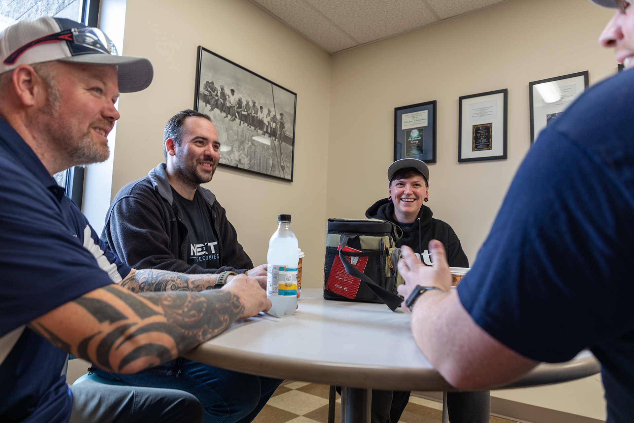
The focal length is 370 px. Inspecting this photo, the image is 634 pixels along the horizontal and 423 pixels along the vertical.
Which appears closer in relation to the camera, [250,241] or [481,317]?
[481,317]

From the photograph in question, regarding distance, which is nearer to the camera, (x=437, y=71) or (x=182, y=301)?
(x=182, y=301)

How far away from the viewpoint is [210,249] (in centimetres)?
193

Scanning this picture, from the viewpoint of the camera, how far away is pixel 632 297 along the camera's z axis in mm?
430

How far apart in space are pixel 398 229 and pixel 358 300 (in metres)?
0.80

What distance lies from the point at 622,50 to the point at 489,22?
2606 mm

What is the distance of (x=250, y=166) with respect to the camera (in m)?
2.78

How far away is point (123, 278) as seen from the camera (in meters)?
1.17

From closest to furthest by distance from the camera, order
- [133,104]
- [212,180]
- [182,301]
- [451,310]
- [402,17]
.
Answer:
[451,310], [182,301], [133,104], [212,180], [402,17]

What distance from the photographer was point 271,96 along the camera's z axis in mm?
2986

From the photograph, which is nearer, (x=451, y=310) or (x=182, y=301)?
(x=451, y=310)

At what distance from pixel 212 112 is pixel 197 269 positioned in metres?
1.33

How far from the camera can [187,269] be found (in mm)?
1528

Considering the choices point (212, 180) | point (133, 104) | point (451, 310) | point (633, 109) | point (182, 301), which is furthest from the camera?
point (212, 180)

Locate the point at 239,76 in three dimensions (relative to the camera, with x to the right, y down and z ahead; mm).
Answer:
(-565, -991, 2715)

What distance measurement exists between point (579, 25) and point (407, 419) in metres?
2.80

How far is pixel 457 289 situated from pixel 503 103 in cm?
257

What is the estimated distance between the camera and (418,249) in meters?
2.32

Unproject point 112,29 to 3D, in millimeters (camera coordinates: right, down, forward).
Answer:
(-1125, -999, 2041)

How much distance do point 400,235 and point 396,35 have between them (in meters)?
1.97

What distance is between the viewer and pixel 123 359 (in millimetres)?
625

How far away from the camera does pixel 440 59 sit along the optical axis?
300 centimetres

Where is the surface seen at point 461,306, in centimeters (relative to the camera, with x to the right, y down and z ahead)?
(20, 13, 52)
